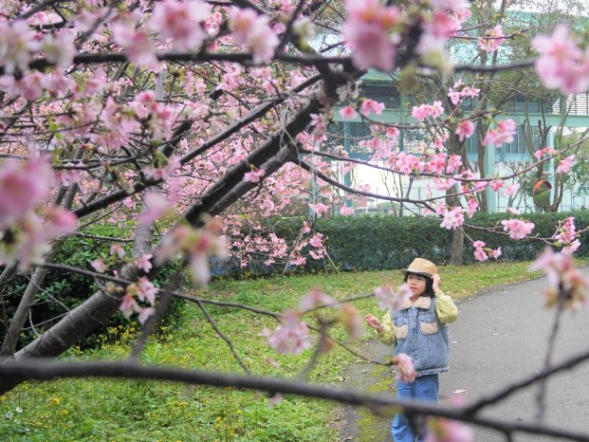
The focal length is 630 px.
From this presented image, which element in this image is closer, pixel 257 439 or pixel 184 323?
pixel 257 439

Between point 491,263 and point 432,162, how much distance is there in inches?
598

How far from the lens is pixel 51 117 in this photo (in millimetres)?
2301

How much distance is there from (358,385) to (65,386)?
3007mm

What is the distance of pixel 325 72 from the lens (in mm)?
2150

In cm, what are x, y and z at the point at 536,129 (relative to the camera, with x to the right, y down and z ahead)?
(1029, -389, 2692)

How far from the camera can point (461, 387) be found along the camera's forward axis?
6.30m

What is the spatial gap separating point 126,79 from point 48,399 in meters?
3.17

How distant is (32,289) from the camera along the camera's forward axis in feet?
12.7

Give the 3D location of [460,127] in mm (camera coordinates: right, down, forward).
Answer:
(651, -366, 2482)

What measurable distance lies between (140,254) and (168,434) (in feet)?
9.00

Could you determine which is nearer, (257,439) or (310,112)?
(310,112)

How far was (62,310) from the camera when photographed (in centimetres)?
797

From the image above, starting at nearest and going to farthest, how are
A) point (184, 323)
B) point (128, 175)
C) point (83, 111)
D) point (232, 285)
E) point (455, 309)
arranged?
point (83, 111) → point (455, 309) → point (128, 175) → point (184, 323) → point (232, 285)

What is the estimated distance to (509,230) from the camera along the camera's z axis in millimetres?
3454

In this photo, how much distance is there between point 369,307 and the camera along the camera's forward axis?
10.8m

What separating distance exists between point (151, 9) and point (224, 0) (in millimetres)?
775

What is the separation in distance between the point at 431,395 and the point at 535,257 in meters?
15.0

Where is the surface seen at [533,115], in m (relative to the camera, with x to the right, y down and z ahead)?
(8.71, -3.85, 23.07)

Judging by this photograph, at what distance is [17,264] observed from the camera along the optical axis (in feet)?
10.3

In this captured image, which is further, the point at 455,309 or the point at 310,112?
the point at 455,309

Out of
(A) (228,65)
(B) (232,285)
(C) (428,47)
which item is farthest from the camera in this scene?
(B) (232,285)

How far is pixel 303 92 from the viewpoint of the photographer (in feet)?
10.1
